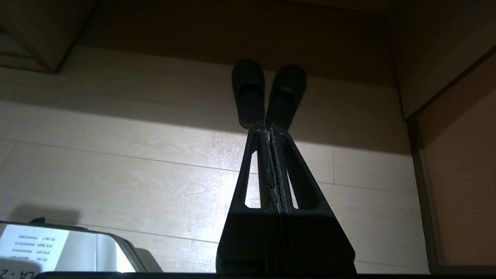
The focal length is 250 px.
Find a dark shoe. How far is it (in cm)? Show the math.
Pixel: (248, 80)
Edges: (234, 96), (264, 91)
Span in pixels = √((264 - 234)² + (96 - 91)²) = 30 px
Real span ≈ 9.6 cm
Depth = focal length × real span / span in pixels = 250 × 9.6 / 30 = 80.0 cm
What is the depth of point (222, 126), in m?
0.769
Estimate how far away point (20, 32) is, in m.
0.670
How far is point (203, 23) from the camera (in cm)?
95.4
